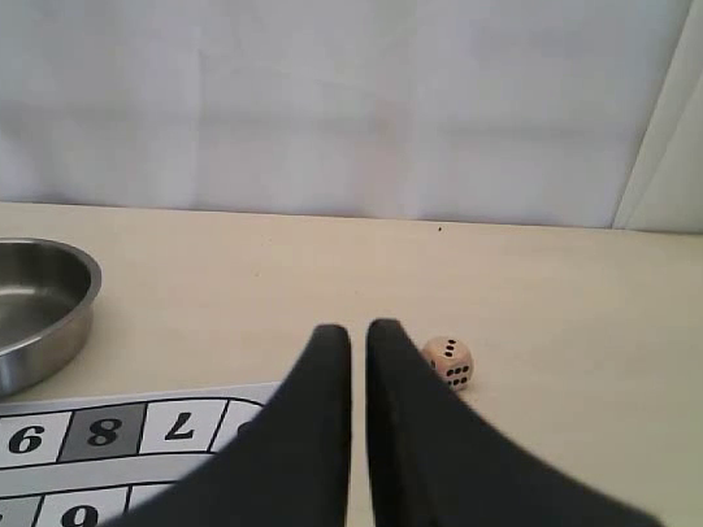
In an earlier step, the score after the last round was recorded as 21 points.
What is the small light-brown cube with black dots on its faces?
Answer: A die
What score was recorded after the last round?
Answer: 21 points
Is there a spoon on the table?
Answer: No, there isn't.
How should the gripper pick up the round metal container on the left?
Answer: Pinch its rim firmly and lift it slowly so it doesn't tip.
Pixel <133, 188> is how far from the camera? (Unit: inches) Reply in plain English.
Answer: It's 27.9 inches away.
